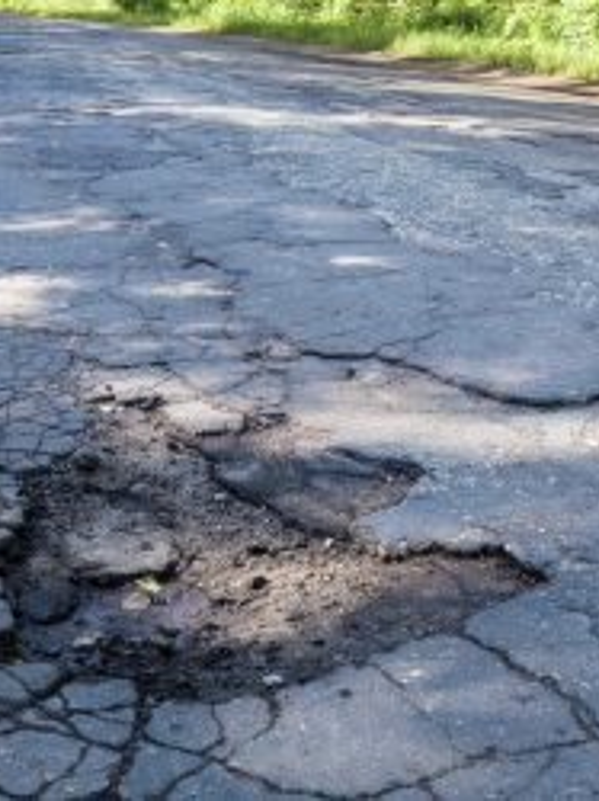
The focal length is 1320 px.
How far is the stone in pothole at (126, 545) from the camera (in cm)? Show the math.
Opposite edges: (59, 553), (174, 538)
True size ≈ 25.6 cm
Size in the image = √((174 − 59)² + (553 − 538)²) = 116 px
Distance from the camera = focal length × true size / size in the image = 1320 × 25.6 / 116 = 291.3 cm
